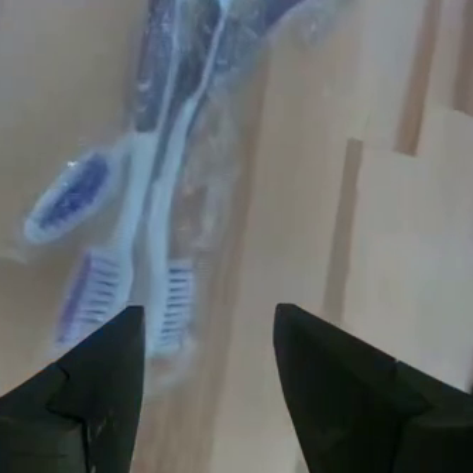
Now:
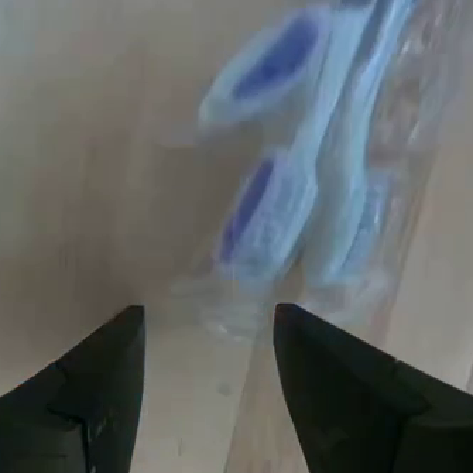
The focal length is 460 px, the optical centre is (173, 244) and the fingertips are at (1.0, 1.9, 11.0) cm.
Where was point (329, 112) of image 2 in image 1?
[137, 214]
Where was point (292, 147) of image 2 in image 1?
[110, 244]
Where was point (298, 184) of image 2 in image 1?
[117, 272]
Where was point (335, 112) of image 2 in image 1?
[141, 214]
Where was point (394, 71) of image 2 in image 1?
[186, 178]
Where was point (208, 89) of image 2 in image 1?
[26, 216]
